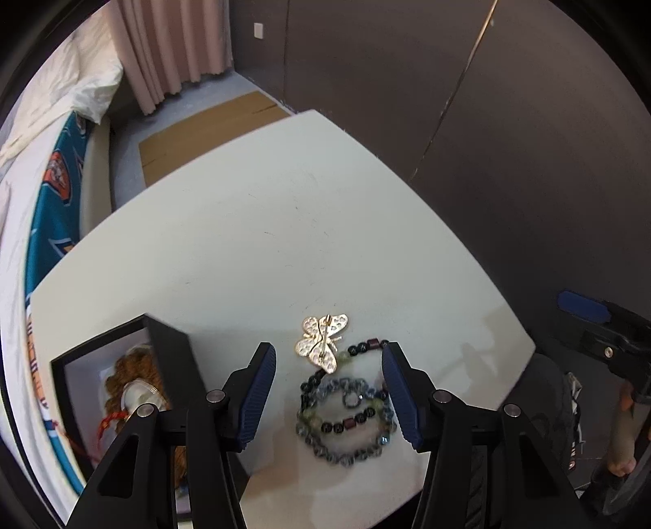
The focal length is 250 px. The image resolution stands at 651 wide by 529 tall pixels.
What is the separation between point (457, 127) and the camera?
43.0 centimetres

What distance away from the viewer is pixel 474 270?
0.647 ft

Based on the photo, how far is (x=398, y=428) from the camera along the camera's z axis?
14.9cm

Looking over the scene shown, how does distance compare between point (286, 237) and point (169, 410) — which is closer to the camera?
point (169, 410)

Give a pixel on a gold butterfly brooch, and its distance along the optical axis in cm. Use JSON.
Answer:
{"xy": [322, 341], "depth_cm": 16.8}

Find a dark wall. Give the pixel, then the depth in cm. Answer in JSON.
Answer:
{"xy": [509, 122], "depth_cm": 31.8}

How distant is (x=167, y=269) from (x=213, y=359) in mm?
84

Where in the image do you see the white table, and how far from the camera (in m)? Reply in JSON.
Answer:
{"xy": [265, 228], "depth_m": 0.196}

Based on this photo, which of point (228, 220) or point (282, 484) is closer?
point (282, 484)

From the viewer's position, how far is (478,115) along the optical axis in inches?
14.43

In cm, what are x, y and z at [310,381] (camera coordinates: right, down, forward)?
(-1.1, 6.5, 15.5)

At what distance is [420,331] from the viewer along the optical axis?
0.18 m

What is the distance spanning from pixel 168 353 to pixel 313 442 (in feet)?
0.35

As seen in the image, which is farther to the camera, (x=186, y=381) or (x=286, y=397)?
(x=286, y=397)

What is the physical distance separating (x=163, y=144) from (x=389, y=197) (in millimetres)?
1148

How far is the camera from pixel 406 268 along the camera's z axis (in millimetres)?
193

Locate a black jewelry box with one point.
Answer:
[122,391]

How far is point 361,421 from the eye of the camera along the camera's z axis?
0.14 metres

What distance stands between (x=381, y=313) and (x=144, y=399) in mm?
177

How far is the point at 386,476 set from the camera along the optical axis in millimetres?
134

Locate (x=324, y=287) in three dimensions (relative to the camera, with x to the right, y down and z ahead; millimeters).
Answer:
(-2, 4, 183)

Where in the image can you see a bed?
(37,171)
